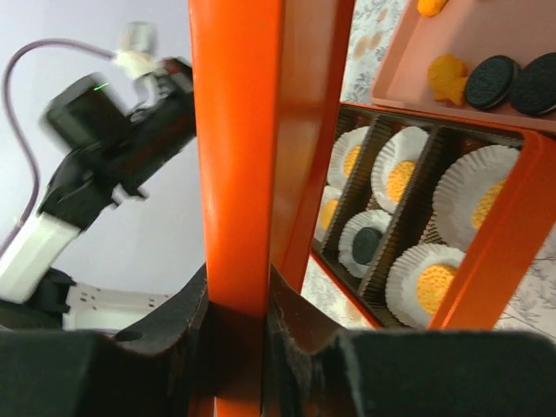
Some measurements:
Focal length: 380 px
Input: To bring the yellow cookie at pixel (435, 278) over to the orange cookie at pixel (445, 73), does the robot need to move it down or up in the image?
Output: up
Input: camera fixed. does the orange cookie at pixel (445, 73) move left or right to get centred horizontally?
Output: left
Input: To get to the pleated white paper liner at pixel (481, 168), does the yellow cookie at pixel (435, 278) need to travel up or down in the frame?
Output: up
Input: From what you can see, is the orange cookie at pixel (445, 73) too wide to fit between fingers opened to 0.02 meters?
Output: yes
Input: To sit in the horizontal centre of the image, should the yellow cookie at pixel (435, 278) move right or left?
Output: left
